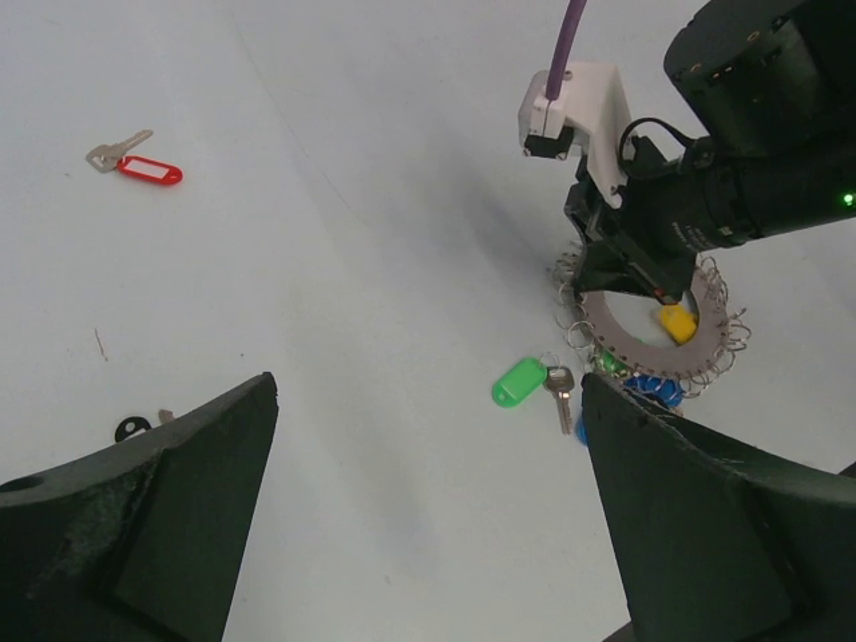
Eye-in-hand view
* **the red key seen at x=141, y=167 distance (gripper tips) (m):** 0.36
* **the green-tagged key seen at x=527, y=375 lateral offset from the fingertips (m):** 0.07 right
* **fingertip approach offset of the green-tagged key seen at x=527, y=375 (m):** 0.14
